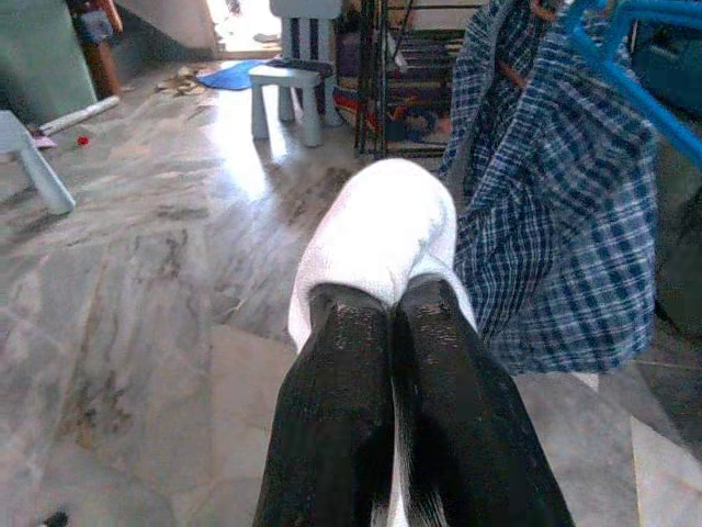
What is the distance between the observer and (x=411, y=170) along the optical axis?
0.102m

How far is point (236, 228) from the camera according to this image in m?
1.334

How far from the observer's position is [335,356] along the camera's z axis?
64 mm

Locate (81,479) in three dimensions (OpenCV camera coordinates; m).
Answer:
(-0.478, 0.381, 0.787)

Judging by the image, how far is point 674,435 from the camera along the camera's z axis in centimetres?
84.6

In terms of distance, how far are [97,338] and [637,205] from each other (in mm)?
1074

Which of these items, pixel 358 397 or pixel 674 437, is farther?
pixel 674 437

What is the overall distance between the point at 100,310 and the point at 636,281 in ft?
3.685

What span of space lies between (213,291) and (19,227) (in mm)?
713

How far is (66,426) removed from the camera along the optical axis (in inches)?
33.72

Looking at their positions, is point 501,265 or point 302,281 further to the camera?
point 501,265

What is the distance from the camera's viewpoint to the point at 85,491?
0.774m

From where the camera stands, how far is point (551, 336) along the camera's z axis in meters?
0.386

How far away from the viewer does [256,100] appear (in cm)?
169.5

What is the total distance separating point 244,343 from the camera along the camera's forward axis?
3.303 ft

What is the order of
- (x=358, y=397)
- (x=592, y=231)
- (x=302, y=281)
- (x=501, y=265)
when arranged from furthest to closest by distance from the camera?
(x=501, y=265) → (x=592, y=231) → (x=302, y=281) → (x=358, y=397)

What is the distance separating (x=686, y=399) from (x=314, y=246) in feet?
3.626

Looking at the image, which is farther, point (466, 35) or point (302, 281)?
point (466, 35)

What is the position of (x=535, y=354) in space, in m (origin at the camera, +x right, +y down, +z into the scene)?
(0.172, 0.082, 0.405)

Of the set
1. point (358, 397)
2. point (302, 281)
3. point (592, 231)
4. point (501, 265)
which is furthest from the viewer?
point (501, 265)

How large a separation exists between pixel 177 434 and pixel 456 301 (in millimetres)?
902

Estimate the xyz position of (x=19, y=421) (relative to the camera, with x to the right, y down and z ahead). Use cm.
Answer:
(-64.8, 30.5, 86.6)

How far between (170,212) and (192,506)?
3.012 ft
